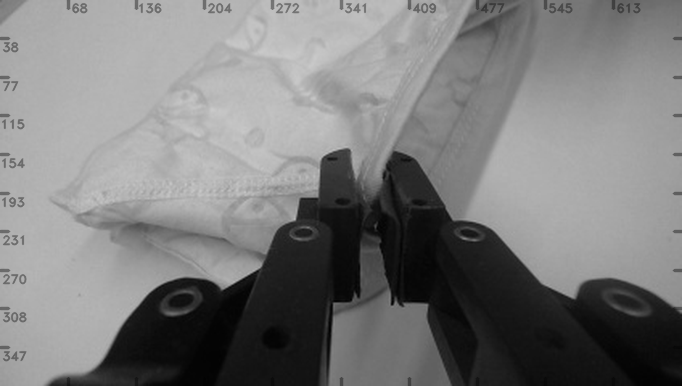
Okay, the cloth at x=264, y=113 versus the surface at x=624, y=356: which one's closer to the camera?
The surface at x=624, y=356.
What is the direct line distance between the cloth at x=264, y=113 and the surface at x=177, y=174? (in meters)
~0.046 meters.
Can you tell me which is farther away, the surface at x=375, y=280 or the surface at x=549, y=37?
The surface at x=549, y=37.
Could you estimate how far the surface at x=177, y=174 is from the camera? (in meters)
~0.123 meters.
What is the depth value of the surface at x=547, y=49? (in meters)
~0.142 meters.
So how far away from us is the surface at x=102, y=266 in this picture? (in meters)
~0.142 meters.
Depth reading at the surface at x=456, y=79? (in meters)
~0.133 meters.
